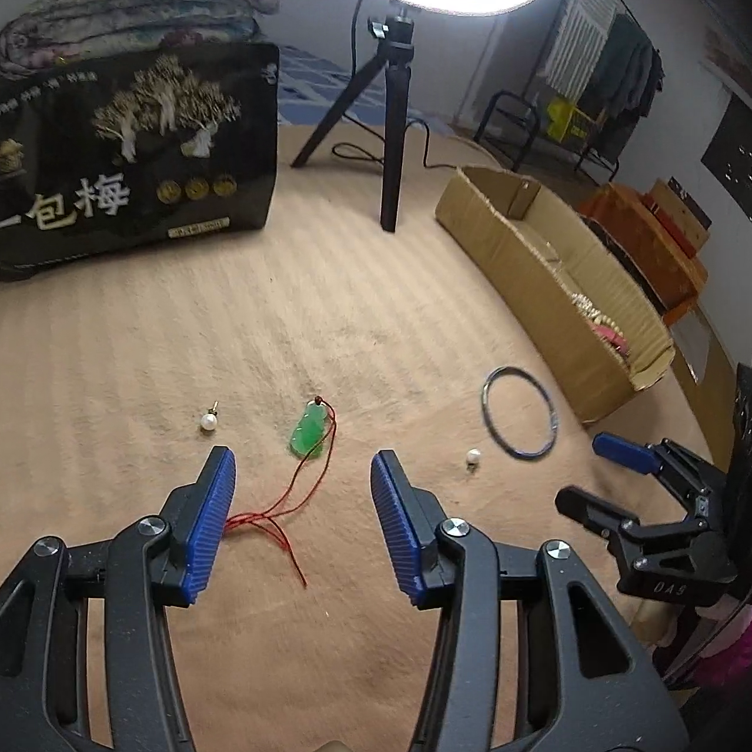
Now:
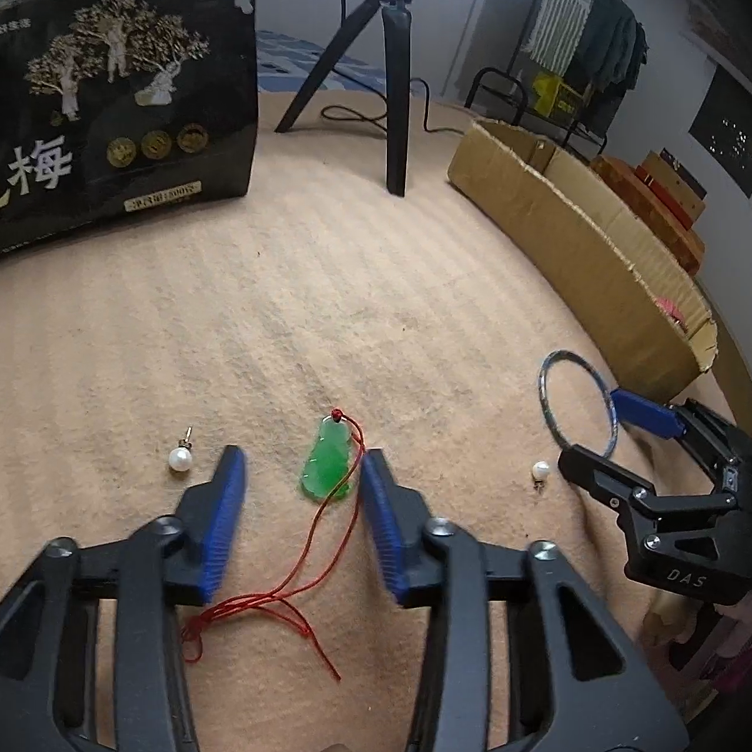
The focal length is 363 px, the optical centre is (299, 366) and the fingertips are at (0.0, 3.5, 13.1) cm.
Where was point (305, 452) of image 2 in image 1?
[294, 423]
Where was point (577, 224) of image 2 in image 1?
[533, 264]
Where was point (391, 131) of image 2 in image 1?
[386, 177]
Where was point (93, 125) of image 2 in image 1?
[146, 168]
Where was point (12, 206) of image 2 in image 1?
[77, 224]
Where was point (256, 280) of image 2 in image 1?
[268, 300]
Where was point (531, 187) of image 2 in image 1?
[499, 231]
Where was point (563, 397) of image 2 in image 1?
[504, 403]
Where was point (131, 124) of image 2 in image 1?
[178, 170]
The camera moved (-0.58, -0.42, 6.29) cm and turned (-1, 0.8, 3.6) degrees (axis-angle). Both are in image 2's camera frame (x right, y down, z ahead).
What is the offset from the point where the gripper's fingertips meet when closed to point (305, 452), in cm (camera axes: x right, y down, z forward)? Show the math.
In image 1: (294, 423)
Lens distortion: small
Without the rotation = (294, 423) rotated by (1, -0.8, -3.6) degrees = (292, 417)
Disparity in y = 417 - 452 = -35 px
Pixels from centre = 417 - 366 = 51 px
Depth = (focal length × move down - pixels from centre × move ahead) / disparity = (363 × (-0.42) - 51 × 6.29) / (-35) = (-152.46 - 320.79) / (-35) = -473.25 / (-35) = 13.5 cm
Right of the camera = (x - centre x) × depth / focal length = (305 - 299) × 13.5 / 363 = 0.2 cm
Down from the camera = (y - centre y) × depth / focal length = (452 - 366) × 13.5 / 363 = 3.2 cm
From the fingertips = (right, down, depth) - fingertips = (0.2, 3.2, 13.5) - (0.0, 3.5, 13.1) = (0.2, -0.3, 0.4) cm
Would the fingertips close on that exact spot? yes
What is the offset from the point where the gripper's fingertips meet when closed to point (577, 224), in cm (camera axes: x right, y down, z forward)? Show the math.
In image 1: (533, 264)
Lens distortion: too large to triangulate
Depth ≈ 16.7 cm
Right of the camera ≈ 17.7 cm
Down from the camera ≈ -9.0 cm
From the fingertips = (right, down, depth) - fingertips = (17.7, -9.0, 16.7) - (0.0, 3.5, 13.1) = (17.7, -12.5, 3.6) cm
Would the fingertips close on that exact spot? no
